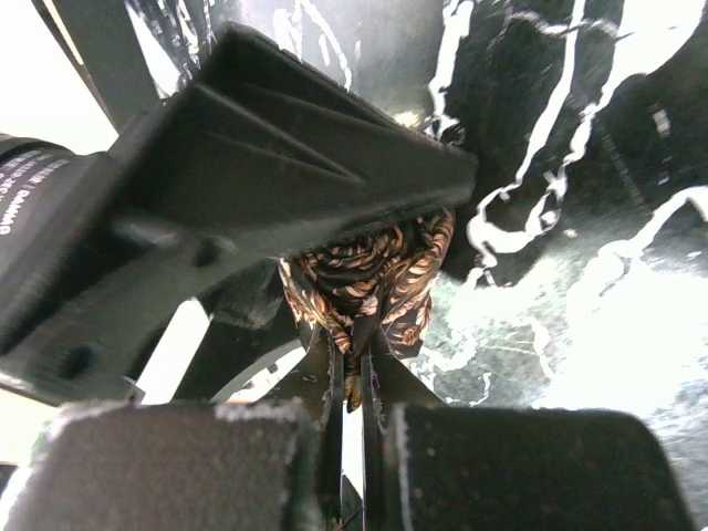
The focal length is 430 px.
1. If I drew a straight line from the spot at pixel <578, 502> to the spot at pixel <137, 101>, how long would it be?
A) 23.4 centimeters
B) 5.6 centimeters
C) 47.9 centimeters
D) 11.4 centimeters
C
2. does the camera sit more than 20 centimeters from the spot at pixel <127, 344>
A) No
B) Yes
A
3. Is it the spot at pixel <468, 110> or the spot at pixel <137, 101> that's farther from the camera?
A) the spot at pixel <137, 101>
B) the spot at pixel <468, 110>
A
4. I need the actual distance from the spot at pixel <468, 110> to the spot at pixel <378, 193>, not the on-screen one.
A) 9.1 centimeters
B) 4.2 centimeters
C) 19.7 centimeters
B
